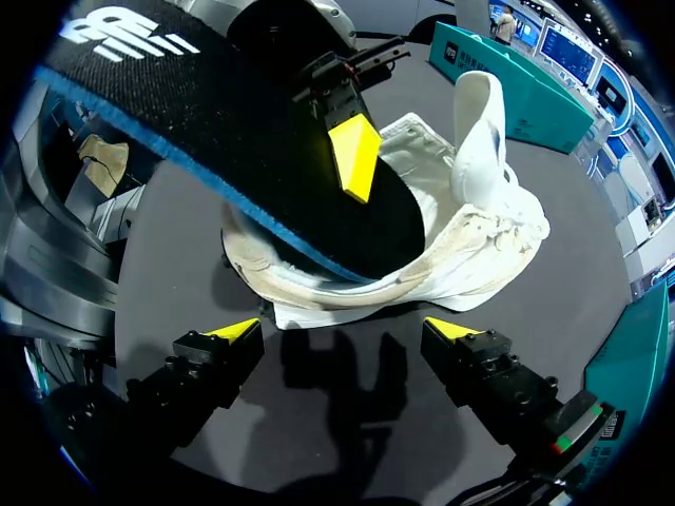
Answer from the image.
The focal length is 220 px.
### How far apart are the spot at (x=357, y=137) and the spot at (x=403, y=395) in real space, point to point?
0.188 m

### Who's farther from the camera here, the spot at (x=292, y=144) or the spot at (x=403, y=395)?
the spot at (x=403, y=395)

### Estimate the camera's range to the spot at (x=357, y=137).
0.099 m

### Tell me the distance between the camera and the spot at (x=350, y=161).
0.098 m

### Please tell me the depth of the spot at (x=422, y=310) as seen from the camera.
0.179 m

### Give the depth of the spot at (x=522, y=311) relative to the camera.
0.171 m

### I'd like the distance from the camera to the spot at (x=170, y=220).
0.219 m

